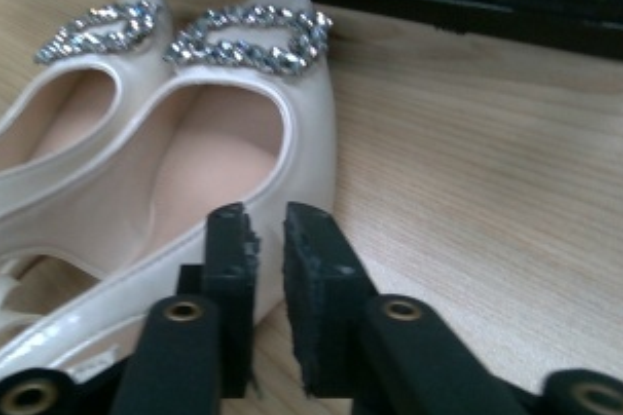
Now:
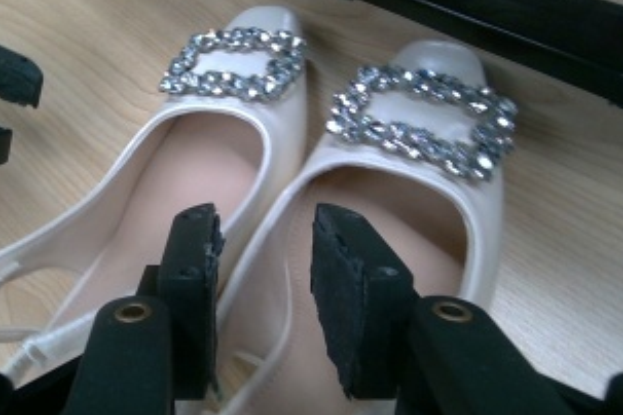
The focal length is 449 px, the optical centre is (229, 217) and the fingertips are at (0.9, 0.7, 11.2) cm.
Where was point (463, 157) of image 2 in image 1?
[275, 56]
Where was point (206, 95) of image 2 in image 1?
[70, 56]
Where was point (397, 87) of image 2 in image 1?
[232, 22]
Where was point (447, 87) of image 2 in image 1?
[271, 14]
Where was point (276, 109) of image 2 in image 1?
[130, 60]
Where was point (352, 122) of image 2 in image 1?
[185, 48]
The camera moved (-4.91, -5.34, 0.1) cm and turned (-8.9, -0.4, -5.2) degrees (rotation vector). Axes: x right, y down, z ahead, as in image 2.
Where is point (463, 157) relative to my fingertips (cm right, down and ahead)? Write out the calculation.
Same point in image 1: (275, 56)
Lens distortion: small
With the camera's turn undone = (275, 56) rotated by (8.9, 0.4, 5.2) degrees = (300, -23)
Parallax in y = -23 - 157 = -180 px
Pixels from centre = -23 - 217 = -240 px
Depth = (focal length · move down - pixels from centre · move ahead) / parallax = (449 · (-5.34) - (-240) · 0.1) / (-180) = (-2397.66 - (-24)) / (-180) = -2373.66 / (-180) = 13.2 cm
Right of the camera = (x - centre x) · depth / focal length = (463 - 229) · 13.2 / 449 = 6.9 cm
Down from the camera = (y - centre y) · depth / focal length = (157 - 217) · 13.2 / 449 = -1.8 cm
Offset = (right, down, depth) - fingertips = (6.9, -1.8, 13.2) - (0.9, 0.7, 11.2) = (6.0, -2.5, 2.0) cm
Between the fingers? no
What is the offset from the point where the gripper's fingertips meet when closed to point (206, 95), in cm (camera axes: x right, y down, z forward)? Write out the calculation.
Same point in image 1: (70, 56)
Lens distortion: small
With the camera's turn undone = (70, 56) rotated by (8.9, 0.4, 5.2) degrees = (81, -43)
Parallax in y = -43 - 95 = -138 px
Pixels from centre = -43 - 217 = -260 px
Depth = (focal length · move down - pixels from centre · move ahead) / parallax = (449 · (-5.34) - (-260) · 0.1) / (-138) = (-2397.66 - (-26)) / (-138) = -2371.66 / (-138) = 17.2 cm
Right of the camera = (x - centre x) · depth / focal length = (206 - 229) · 17.2 / 449 = -0.9 cm
Down from the camera = (y - centre y) · depth / focal length = (95 - 217) · 17.2 / 449 = -4.7 cm
Offset = (right, down, depth) - fingertips = (-0.9, -4.7, 17.2) - (0.9, 0.7, 11.2) = (-1.8, -5.4, 6.0) cm
Between the fingers? no
